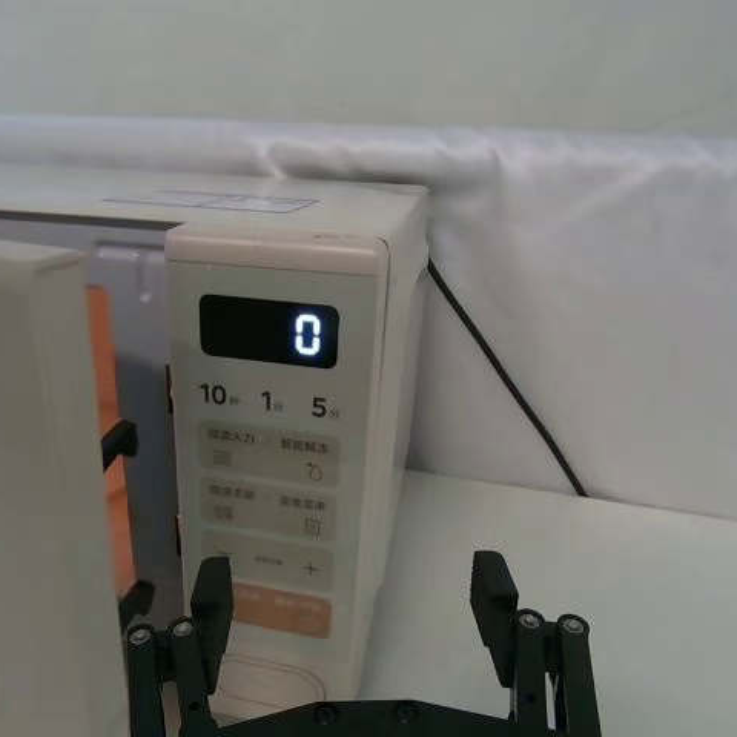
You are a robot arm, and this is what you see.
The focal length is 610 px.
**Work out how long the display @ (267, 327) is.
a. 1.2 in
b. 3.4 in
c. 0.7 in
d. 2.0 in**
d

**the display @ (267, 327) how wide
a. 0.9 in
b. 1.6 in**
a

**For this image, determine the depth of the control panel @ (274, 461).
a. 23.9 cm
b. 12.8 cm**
a

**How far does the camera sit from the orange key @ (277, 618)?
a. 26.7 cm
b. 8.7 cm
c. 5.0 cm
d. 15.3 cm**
a

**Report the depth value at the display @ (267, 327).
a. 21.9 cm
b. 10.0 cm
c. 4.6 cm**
a

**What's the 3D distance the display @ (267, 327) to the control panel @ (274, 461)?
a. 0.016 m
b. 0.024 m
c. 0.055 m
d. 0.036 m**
c

